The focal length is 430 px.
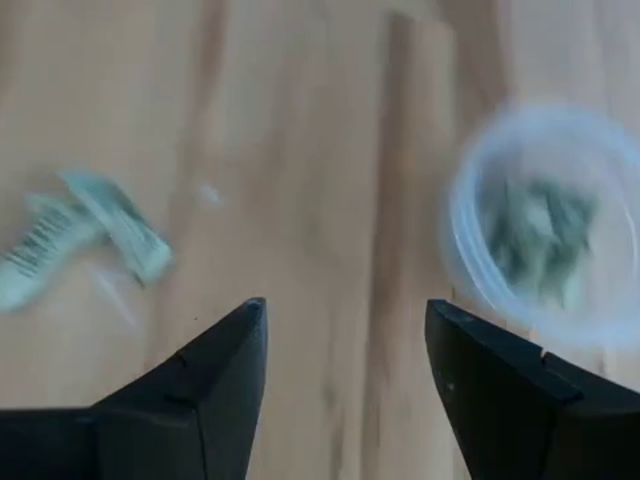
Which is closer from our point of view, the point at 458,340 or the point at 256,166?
the point at 458,340

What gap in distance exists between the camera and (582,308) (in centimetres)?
23.2

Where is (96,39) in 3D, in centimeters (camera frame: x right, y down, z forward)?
(-11.2, -10.1, 21.3)

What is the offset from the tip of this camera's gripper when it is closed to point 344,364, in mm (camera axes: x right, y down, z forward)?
(3, 37, 86)

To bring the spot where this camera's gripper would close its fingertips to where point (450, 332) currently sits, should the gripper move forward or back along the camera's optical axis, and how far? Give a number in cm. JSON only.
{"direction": "back", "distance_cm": 1.8}

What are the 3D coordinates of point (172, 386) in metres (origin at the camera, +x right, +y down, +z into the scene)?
(-0.022, 0.022, 0.064)

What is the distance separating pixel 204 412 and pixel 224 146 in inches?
6.66

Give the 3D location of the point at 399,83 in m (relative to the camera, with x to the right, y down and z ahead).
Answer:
(0.045, -0.089, 0.248)

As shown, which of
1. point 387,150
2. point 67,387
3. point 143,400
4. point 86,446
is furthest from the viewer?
point 387,150

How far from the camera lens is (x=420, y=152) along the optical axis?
238 millimetres

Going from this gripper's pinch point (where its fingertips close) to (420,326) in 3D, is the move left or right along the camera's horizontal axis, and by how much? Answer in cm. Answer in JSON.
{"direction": "right", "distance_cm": 4.1}

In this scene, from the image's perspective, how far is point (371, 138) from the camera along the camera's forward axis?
0.765 feet

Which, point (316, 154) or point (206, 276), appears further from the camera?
point (316, 154)

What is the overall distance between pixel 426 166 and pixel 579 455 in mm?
195

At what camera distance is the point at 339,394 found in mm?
191

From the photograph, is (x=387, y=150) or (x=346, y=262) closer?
(x=346, y=262)

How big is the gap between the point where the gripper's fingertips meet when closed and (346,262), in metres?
0.101

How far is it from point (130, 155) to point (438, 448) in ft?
0.640

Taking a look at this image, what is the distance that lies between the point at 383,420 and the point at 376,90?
0.564 ft

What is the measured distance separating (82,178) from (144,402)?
0.159 m

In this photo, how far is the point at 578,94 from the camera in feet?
0.911

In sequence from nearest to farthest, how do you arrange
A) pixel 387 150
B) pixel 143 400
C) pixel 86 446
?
1. pixel 86 446
2. pixel 143 400
3. pixel 387 150

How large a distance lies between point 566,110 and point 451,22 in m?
0.090

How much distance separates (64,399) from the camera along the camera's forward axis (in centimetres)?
16.7

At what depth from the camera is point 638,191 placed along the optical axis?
0.870ft

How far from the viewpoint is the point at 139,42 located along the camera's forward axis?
218mm

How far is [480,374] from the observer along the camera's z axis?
79mm
